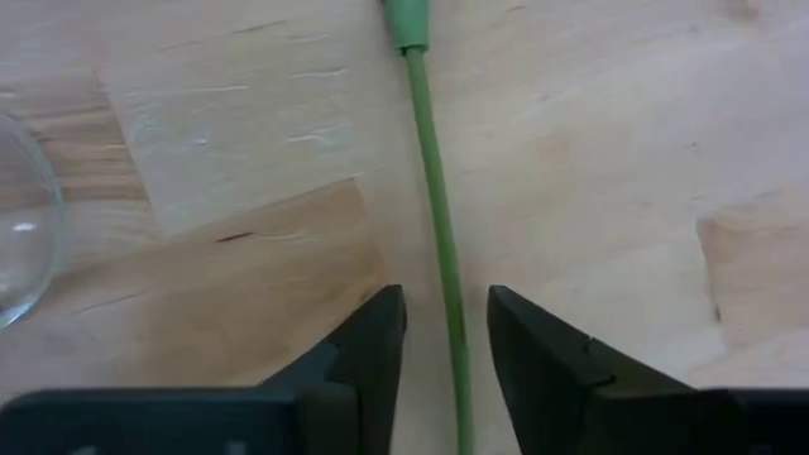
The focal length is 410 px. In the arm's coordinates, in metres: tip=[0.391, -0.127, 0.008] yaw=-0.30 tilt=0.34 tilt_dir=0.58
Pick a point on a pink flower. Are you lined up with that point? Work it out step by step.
Pink flower: pixel (439, 228)
Spot straight below the gripper: (445, 302)
Gap right in the picture ≈ -0.003 m
Gap up in the picture ≈ 0.020 m
Picture right, in the arm's axes = (cos(yaw), sin(yaw)) = (cos(-0.30), sin(-0.30)) = (0.955, -0.296)
Picture up, in the arm's axes = (-sin(yaw), cos(yaw)) = (0.296, 0.955)
Move = gap right × picture right + gap up × picture up = -0.003 × (0.955, -0.296) + 0.020 × (0.296, 0.955) = (0.003, 0.020) m
New position = tip + move = (0.391, -0.127) + (0.003, 0.020) = (0.394, -0.107) m
Length of the move = √(0.003² + 0.020²) = 0.02022 m
Lined up (within 0.02 m)? 0.02022 ≥ 0.02, so no
